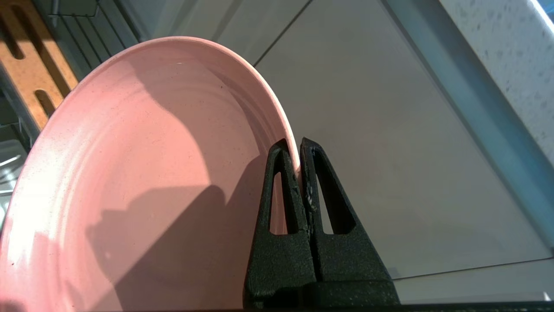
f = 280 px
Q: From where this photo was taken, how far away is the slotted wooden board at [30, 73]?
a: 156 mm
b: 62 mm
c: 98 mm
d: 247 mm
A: d: 247 mm
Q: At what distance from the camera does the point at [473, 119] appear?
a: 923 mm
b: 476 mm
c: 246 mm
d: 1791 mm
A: c: 246 mm
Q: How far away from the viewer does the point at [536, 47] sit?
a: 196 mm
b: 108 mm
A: a: 196 mm
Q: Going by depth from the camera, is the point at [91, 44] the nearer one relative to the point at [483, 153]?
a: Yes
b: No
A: b: No
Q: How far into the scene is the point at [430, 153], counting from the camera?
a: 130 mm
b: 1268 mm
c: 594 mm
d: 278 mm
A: d: 278 mm
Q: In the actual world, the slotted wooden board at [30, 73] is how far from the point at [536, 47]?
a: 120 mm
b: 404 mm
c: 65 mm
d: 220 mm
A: b: 404 mm
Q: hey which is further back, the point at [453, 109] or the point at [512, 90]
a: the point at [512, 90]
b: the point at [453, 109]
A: b: the point at [453, 109]
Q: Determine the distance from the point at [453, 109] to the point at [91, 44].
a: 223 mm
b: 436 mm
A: b: 436 mm
